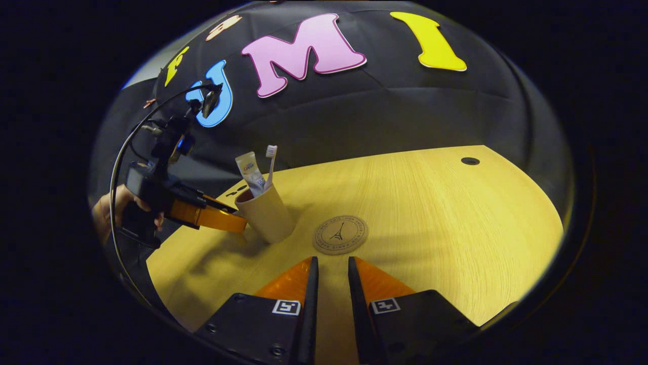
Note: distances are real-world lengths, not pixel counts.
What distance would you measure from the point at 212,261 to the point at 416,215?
1.357 feet

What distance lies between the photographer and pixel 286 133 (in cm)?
52.8

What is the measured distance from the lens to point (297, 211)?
0.355m

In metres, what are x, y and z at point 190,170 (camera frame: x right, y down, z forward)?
(-0.792, -0.110, 0.699)

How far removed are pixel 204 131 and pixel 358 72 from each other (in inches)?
27.62

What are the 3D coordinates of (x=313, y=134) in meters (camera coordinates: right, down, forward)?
(-0.041, -0.198, 0.518)

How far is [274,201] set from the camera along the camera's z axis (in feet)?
0.854

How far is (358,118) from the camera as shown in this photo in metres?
0.443

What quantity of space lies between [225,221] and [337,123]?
1.416ft

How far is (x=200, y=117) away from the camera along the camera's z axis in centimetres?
51.2

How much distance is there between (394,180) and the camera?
1.148 ft

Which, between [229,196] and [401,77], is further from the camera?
[229,196]

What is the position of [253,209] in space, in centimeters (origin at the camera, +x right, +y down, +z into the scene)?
(-11.4, 4.0, 23.8)

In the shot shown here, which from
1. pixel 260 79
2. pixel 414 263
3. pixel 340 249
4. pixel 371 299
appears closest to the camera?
pixel 371 299

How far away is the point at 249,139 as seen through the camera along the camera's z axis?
569 millimetres

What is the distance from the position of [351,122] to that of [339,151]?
0.129 m

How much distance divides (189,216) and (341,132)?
18.78 inches

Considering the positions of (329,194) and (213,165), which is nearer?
(329,194)

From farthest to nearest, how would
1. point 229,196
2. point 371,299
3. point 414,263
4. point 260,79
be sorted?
point 229,196
point 260,79
point 414,263
point 371,299

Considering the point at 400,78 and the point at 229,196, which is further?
the point at 229,196

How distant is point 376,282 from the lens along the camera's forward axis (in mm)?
94

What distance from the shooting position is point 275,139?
55.4 centimetres

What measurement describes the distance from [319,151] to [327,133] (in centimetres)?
8.8
